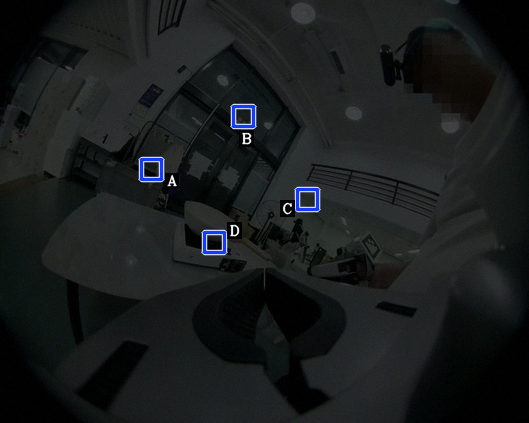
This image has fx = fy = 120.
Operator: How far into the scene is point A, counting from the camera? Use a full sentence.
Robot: Judging by eye, point A is 2.0 m from the camera.
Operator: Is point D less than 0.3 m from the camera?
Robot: no
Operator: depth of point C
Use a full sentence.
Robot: The range from the camera to point C is 5.2 m.
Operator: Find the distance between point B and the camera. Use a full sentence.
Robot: The camera depth at point B is 2.9 m.
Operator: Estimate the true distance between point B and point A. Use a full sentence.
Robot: The actual distance between point B and point A is close to 2.6 m.
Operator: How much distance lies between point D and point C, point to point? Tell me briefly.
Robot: Straight-line distance, point D to point C: 5.1 m.
